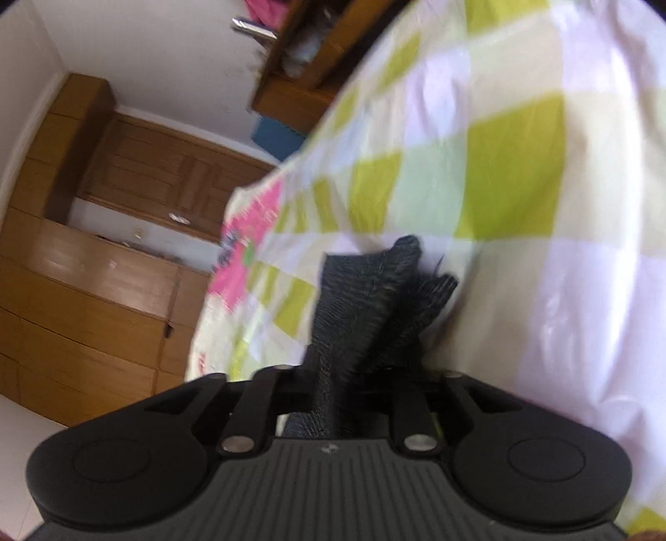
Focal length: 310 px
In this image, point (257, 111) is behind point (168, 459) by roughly 114.5 centimetres.
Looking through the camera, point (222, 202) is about 256.1 centimetres away.
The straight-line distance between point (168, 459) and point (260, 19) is 125.6 centimetres.
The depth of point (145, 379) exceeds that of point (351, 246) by 178.2 centimetres.
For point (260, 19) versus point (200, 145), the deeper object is point (200, 145).
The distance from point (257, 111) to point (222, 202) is 150.4 centimetres.
